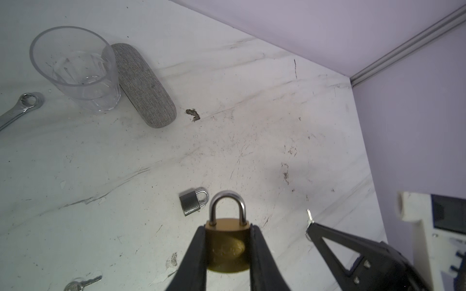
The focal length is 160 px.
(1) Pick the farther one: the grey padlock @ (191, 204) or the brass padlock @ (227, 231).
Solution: the grey padlock
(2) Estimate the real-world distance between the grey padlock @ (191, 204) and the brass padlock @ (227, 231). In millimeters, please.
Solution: around 221 millimeters
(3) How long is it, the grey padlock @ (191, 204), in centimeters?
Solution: around 5.2 centimeters
